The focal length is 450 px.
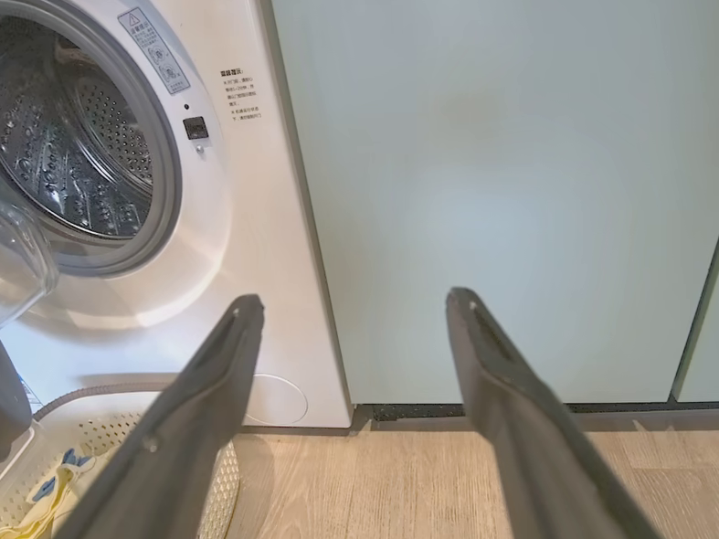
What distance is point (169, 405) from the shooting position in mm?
76

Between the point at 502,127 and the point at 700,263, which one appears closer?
the point at 502,127

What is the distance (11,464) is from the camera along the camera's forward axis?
0.57 meters

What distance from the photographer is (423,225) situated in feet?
1.55

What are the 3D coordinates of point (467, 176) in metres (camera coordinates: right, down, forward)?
(0.106, -0.091, 0.438)

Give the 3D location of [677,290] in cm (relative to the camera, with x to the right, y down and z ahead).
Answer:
(34.7, 2.3, 48.7)

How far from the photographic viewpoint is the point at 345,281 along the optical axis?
524mm

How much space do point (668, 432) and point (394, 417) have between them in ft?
1.29

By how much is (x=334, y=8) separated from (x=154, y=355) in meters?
0.52

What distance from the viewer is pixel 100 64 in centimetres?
42.5

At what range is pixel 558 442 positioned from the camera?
6.7cm

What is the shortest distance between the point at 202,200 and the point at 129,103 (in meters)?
0.12

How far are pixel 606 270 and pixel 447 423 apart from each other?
34.3cm

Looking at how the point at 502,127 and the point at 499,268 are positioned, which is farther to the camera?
the point at 499,268

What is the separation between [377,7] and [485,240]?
0.25m

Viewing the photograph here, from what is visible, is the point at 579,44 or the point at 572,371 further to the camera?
the point at 572,371

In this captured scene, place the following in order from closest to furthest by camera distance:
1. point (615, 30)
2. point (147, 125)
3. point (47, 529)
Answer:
point (615, 30), point (147, 125), point (47, 529)

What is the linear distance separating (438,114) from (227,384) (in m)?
0.38

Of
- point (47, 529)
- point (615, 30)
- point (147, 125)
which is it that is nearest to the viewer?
point (615, 30)

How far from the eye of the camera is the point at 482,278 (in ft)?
1.65

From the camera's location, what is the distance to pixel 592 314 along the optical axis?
0.52m

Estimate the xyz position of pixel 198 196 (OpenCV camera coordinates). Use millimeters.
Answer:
(-183, -82, 501)

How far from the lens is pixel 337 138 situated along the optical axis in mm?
430
